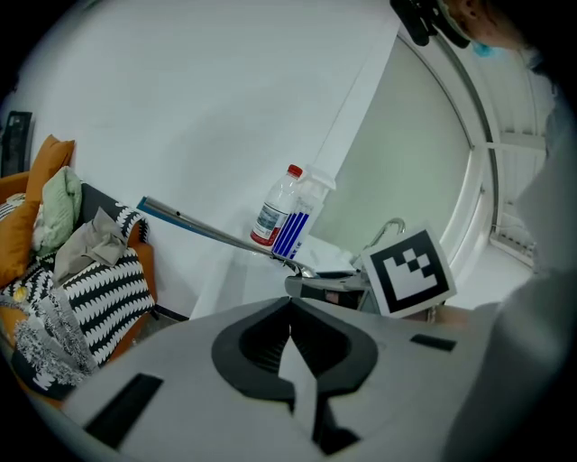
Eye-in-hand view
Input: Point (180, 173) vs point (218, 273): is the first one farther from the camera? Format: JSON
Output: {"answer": true}
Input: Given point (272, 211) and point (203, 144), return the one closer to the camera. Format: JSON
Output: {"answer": "point (272, 211)"}
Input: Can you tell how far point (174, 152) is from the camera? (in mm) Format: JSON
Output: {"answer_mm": 351}
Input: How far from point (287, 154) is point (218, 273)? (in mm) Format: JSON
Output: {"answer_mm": 400}
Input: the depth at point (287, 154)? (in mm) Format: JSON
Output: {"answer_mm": 415}
